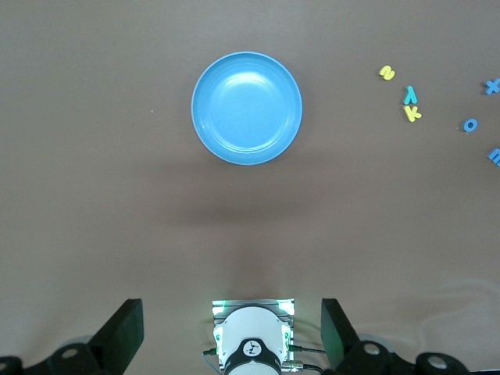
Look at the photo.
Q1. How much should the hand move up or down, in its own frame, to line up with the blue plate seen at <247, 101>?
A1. 19.0 centimeters up

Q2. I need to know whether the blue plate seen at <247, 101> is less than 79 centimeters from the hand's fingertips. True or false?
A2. true

